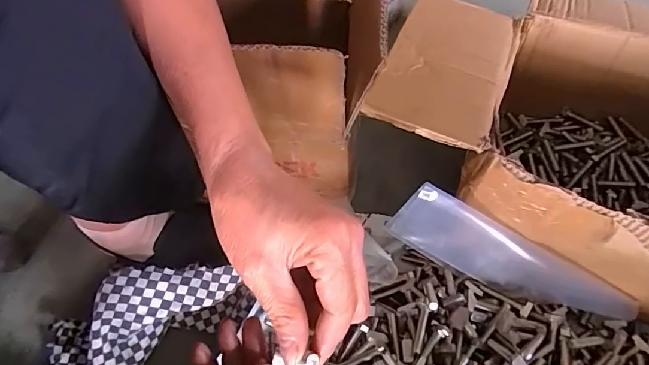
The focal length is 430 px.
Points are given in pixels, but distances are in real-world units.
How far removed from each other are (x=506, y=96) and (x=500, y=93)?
0.567ft

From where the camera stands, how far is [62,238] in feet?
1.878

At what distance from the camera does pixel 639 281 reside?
1.286ft

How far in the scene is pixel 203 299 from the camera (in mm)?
448

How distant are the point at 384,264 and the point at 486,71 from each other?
22.3cm

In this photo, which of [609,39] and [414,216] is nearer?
[414,216]

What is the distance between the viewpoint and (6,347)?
1.675 ft

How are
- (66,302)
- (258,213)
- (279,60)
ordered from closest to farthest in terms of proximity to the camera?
(258,213) → (279,60) → (66,302)

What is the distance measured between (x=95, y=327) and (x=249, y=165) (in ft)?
0.998

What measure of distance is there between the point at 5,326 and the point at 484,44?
2.098 feet

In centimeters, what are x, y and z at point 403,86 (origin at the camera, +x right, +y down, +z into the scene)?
(7.7, -9.4, 41.6)

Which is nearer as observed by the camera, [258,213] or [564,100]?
[258,213]

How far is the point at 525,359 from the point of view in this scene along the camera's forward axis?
39.4 cm

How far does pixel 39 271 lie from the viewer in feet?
1.794

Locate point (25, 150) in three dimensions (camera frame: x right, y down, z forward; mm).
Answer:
(-176, -19, 254)

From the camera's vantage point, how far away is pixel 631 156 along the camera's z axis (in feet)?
1.705

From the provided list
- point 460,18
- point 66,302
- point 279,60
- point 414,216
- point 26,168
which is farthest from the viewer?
point 66,302

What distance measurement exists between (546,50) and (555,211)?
254mm

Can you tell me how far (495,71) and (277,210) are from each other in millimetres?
326

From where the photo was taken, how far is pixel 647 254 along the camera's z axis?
35.7 centimetres

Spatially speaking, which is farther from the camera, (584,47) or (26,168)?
(584,47)

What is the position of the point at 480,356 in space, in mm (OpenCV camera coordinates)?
(160, 177, 436)

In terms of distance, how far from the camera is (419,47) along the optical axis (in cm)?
44.5
